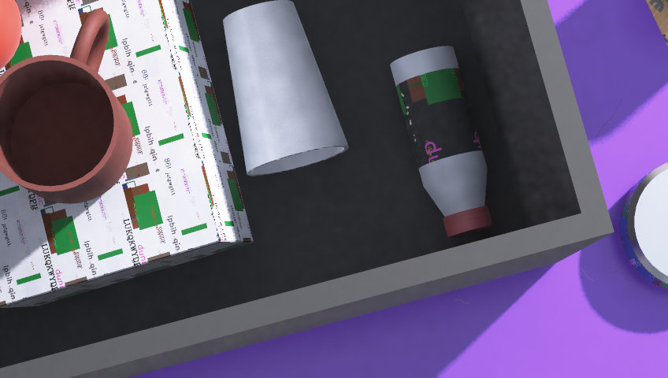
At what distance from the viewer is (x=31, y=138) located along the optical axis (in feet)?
3.166

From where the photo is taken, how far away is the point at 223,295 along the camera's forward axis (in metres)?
1.052

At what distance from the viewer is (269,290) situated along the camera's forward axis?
1052 mm

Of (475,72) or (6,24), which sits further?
(475,72)

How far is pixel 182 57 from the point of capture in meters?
0.984

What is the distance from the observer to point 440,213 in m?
1.058

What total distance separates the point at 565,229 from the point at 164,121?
0.264m

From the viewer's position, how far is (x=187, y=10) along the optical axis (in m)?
1.021

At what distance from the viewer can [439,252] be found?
0.838 m

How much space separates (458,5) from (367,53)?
0.227 feet

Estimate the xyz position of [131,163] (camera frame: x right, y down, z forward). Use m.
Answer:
(-0.122, -0.015, 0.971)

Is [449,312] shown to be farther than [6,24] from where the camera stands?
Yes

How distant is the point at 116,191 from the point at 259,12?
14.8 cm

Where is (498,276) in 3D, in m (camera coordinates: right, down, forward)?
(0.103, 0.055, 1.012)

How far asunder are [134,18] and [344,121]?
168 millimetres

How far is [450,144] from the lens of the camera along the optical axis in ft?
3.348

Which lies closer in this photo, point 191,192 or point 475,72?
point 191,192
